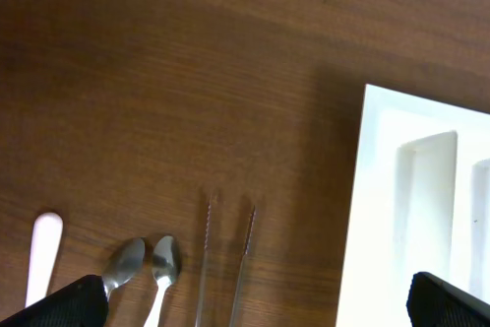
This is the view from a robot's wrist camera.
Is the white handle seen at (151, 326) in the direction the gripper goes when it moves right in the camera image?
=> no
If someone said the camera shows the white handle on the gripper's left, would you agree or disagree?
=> agree
